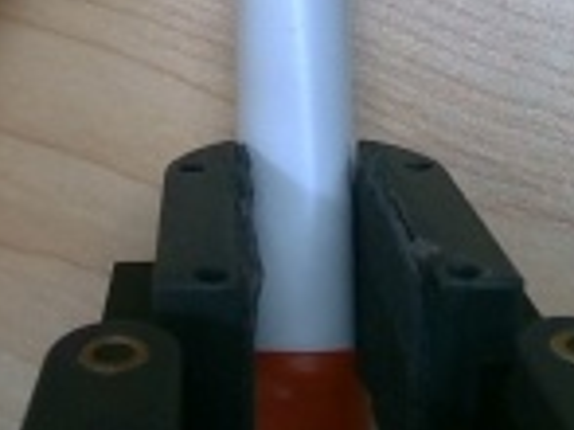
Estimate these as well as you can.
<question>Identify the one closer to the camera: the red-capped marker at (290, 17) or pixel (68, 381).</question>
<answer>Pixel (68, 381)</answer>
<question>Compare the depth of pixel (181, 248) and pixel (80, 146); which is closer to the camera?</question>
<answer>Pixel (181, 248)</answer>
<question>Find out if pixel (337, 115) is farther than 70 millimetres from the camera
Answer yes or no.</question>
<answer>Yes</answer>
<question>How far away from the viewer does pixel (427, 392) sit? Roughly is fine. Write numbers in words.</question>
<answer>Seventy-five millimetres</answer>
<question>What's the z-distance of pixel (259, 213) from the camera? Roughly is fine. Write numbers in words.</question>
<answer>Ninety-one millimetres</answer>
